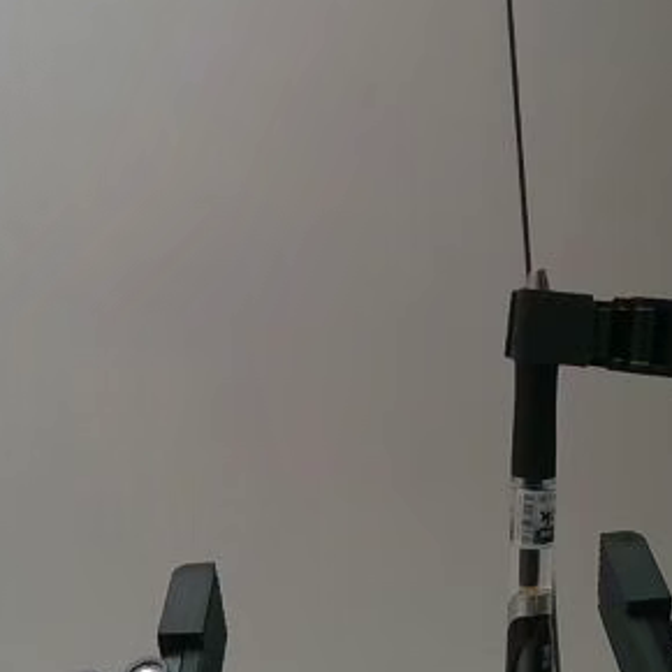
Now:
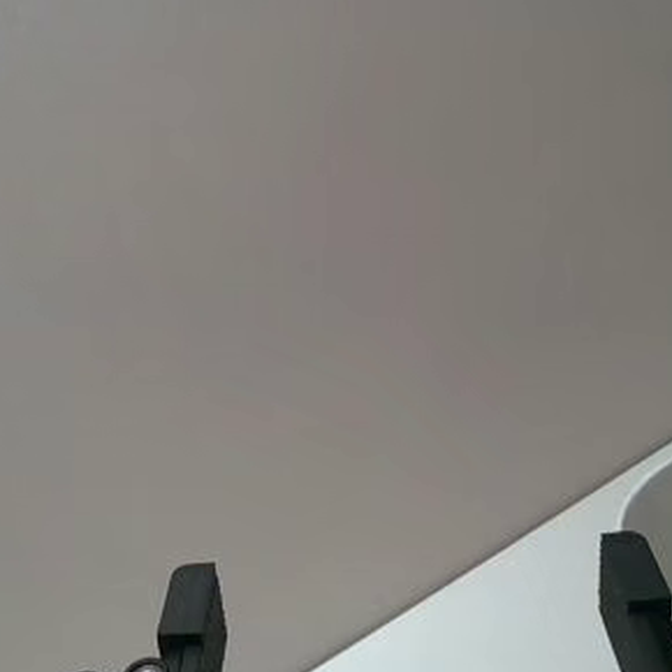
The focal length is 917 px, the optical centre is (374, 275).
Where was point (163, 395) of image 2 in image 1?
out of view
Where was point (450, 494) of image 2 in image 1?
out of view
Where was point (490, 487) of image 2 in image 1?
out of view
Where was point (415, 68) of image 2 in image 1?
[250, 408]
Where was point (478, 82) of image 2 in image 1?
[308, 432]
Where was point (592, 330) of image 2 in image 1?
out of view
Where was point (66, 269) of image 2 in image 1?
out of view
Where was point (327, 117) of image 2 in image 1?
[153, 439]
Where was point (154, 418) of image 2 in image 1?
out of view
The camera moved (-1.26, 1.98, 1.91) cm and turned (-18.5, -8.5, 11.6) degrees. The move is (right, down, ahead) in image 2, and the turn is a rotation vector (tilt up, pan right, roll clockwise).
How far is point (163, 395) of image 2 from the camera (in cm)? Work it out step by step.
In image 1: out of view, so can't triangulate
Estimated depth ~ 36.6 cm
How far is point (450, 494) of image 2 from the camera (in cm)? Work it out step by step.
In image 1: out of view, so can't triangulate
Estimated depth ~ 44.0 cm
